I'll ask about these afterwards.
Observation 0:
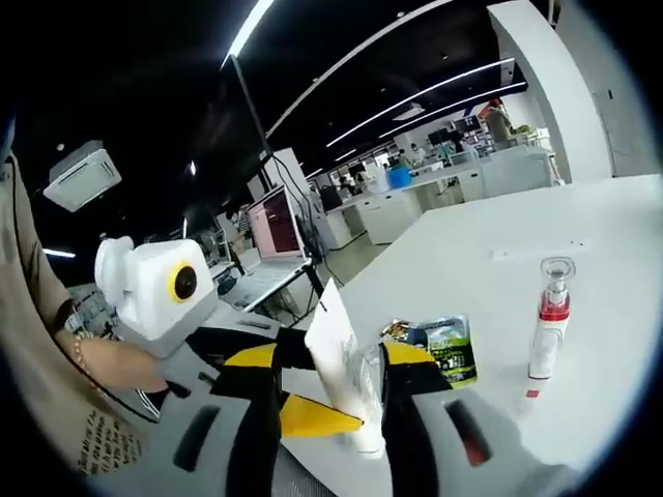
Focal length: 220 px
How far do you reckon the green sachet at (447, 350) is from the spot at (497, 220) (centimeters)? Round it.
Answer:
57
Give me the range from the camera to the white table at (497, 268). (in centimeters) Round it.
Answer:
39
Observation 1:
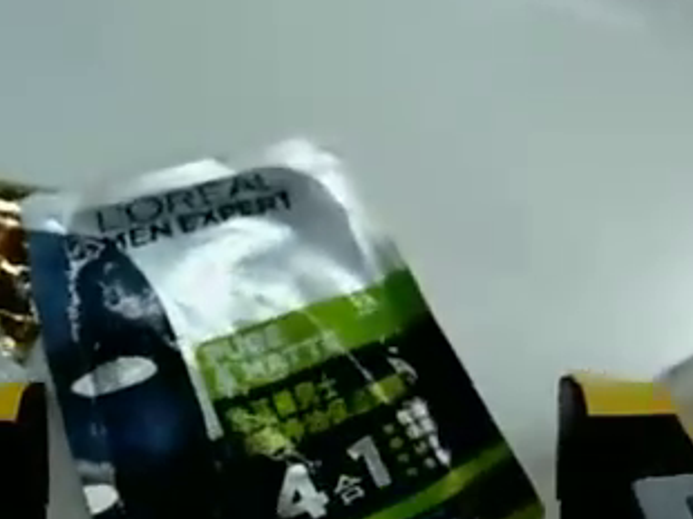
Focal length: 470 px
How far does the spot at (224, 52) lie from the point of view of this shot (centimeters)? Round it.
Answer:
19
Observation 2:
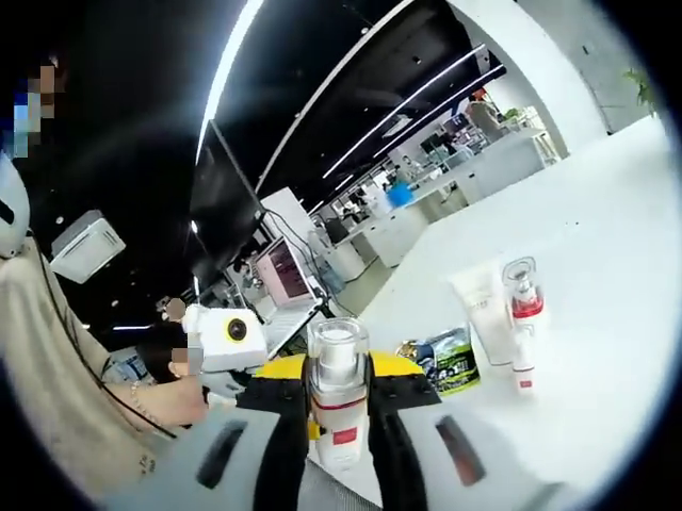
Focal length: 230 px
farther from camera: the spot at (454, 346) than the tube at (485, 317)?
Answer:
yes
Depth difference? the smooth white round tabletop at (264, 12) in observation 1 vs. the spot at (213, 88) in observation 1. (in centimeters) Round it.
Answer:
3
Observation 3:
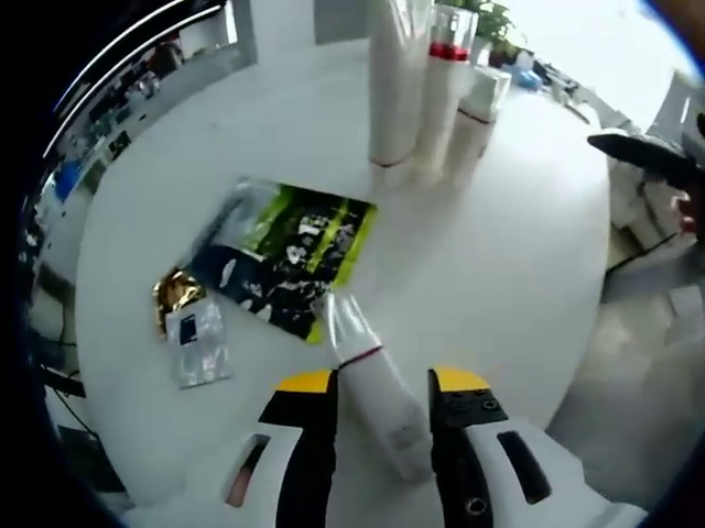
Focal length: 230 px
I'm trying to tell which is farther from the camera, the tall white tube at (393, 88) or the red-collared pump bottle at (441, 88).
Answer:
red-collared pump bottle
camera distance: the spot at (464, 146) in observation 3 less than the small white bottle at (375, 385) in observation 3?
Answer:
no
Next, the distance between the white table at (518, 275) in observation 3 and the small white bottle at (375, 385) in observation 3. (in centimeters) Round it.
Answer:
14
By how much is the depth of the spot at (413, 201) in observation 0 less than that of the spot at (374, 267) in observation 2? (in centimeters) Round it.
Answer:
119
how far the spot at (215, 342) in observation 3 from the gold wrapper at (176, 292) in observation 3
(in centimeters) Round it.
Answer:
7
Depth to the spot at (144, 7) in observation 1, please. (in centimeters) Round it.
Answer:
20
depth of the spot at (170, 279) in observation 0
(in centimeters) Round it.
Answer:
10
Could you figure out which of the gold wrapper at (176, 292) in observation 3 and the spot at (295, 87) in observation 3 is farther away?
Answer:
spot at (295, 87) in observation 3
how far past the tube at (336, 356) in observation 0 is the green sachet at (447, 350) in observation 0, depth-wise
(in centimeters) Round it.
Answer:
18
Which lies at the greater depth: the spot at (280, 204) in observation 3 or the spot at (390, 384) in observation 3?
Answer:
spot at (280, 204) in observation 3
